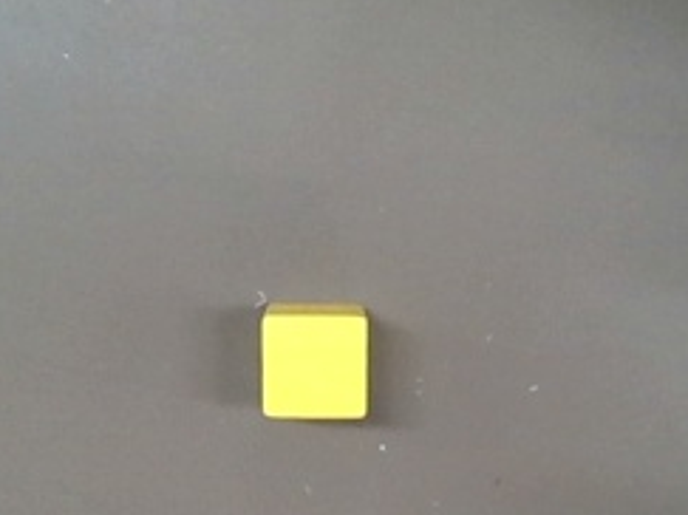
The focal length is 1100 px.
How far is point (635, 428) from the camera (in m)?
0.566
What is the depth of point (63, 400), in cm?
58.0
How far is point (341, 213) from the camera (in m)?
0.557
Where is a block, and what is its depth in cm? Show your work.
Position in the image: (312, 363)
Endpoints: (315, 307), (315, 420)
Size in pixels = 420 − 307 = 113 px
Actual size ≈ 5.4 cm
Distance from the camera = focal length × actual size ÷ size in pixels = 1100 × 5.4 ÷ 113 = 52.6 cm
